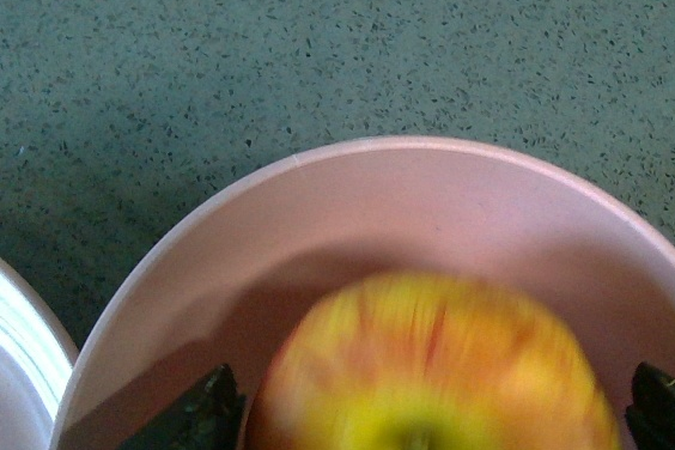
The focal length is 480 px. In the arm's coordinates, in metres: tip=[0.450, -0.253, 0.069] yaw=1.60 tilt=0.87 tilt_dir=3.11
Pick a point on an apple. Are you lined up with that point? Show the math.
Apple: at (433, 437)
Going straight down, the gripper lands at: (424, 370)
Error right in the picture ≈ -0.002 m
Error up in the picture ≈ -0.014 m
Picture right, in the arm's axes = (cos(yaw), sin(yaw)) = (cos(1.60), sin(1.60)) = (-0.029, 1.000)
Picture up, in the arm's axes = (-sin(yaw), cos(yaw)) = (-1.000, -0.029)
Move = error right × picture right + error up × picture up = -0.002 × (-0.029, 1.000) + (-0.014) × (-1.000, -0.029) = (0.014, -0.002) m
Goal = tip + move = (0.450, -0.253) + (0.014, -0.002) = (0.464, -0.255) m
Distance to move = √(0.014² + (-0.002)²) = 0.014 m
Lined up (within 0.02 m)? 0.014 < 0.02, so yes
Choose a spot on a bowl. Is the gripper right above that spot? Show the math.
Bowl: at (395, 205)
Going straight down, the gripper lands at: (424, 370)
Error right in the picture ≈ -0.007 m
Error up in the picture ≈ 0.038 m
Picture right, in the arm's axes = (cos(yaw), sin(yaw)) = (cos(1.60), sin(1.60)) = (-0.029, 1.000)
Picture up, in the arm's axes = (-sin(yaw), cos(yaw)) = (-1.000, -0.029)
Move = error right × picture right + error up × picture up = -0.007 × (-0.029, 1.000) + 0.038 × (-1.000, -0.029) = (-0.038, -0.008) m
Goal = tip + move = (0.450, -0.253) + (-0.038, -0.008) = (0.412, -0.261) m
Distance to move = √((-0.038)² + (-0.008)²) = 0.039 m
Lined up (within 0.02 m)? 0.039 ≥ 0.02, so no
